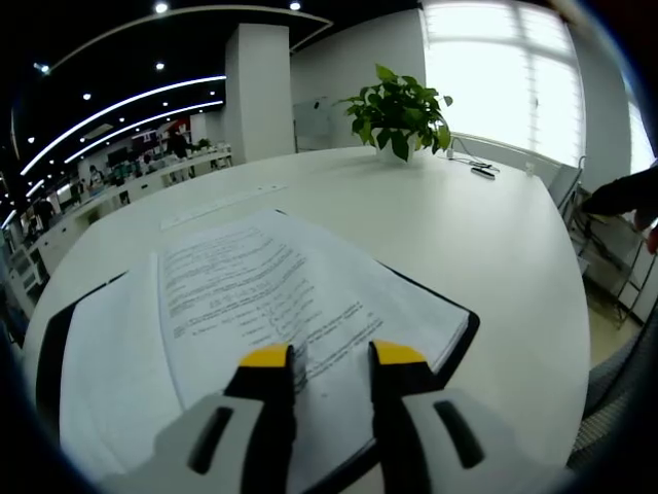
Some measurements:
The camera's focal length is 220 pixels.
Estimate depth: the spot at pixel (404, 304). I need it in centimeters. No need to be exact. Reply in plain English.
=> Looking through the camera, the spot at pixel (404, 304) is about 14 centimeters away.
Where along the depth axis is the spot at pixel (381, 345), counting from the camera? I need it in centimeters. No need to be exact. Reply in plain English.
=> From where the picture was taken, the spot at pixel (381, 345) is about 10 centimeters away.
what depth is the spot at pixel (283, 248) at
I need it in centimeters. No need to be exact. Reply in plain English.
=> The distance between the lens and the spot at pixel (283, 248) is 22 centimeters.
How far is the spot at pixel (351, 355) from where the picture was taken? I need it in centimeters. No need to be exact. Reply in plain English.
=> Along the camera's viewing axis, the spot at pixel (351, 355) is 11 centimeters out.
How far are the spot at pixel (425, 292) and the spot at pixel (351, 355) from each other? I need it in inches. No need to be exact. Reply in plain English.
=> Taking depth into account, the spot at pixel (425, 292) and the spot at pixel (351, 355) are 3 inches apart.
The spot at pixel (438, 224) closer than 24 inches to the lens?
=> Yes.
